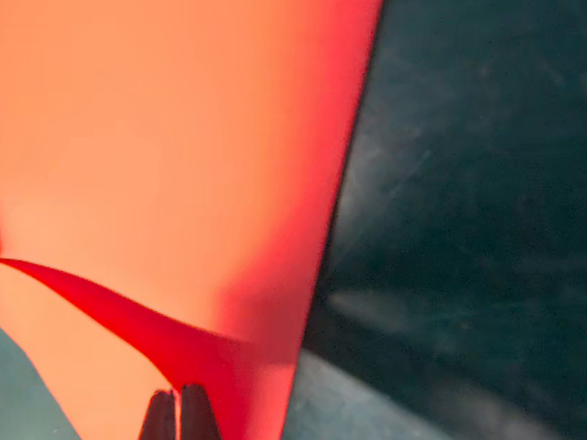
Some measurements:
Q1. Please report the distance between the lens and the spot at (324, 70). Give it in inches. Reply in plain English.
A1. I'd estimate 3 in.

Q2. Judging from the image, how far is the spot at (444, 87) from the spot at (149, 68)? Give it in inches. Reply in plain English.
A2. 2 in or so.

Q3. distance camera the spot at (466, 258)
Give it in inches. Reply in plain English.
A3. It's 4 in away.

